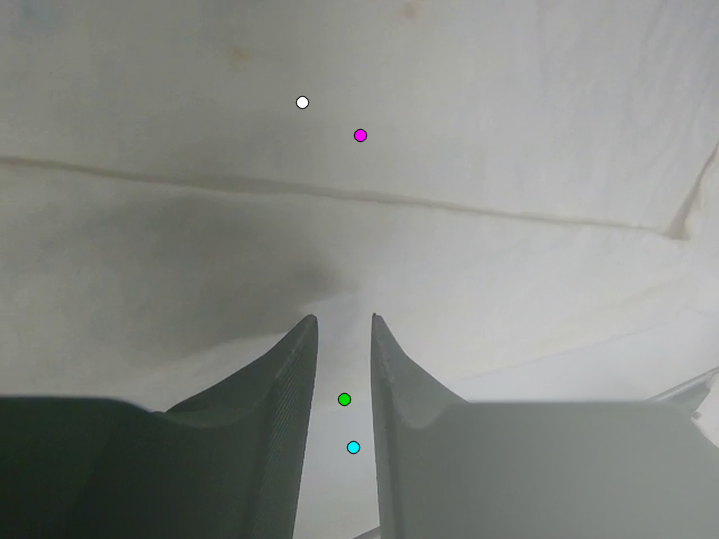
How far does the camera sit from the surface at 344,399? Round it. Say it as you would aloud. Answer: twenty centimetres
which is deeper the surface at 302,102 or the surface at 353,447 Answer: the surface at 353,447
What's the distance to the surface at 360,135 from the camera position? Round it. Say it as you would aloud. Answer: thirteen centimetres
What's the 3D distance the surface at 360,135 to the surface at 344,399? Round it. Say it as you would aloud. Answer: twelve centimetres
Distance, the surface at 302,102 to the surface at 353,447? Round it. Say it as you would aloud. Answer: seventeen centimetres
